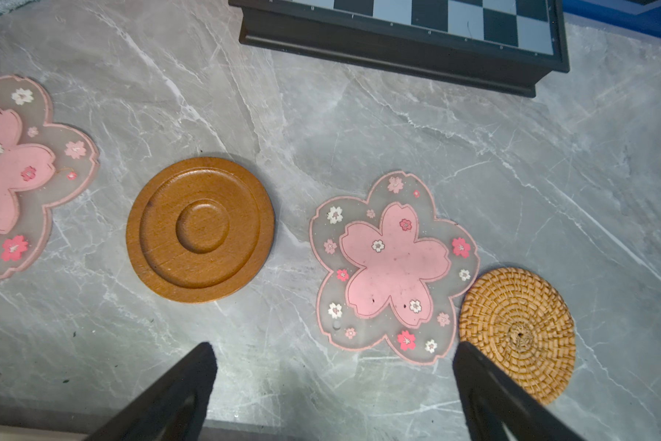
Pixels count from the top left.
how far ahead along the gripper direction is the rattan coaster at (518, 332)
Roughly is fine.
About 8cm, forward only.
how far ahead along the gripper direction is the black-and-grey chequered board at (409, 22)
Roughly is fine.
About 21cm, forward only.
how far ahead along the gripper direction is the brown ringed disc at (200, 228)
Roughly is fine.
About 11cm, forward only.
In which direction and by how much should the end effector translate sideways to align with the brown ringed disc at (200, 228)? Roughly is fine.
Estimate: 11cm left.
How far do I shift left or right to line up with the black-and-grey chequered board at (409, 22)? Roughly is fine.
Estimate: 7cm right.
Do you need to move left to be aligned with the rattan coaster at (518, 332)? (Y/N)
N
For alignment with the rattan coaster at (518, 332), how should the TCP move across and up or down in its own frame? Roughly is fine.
The gripper should go 16cm right and 10cm down.
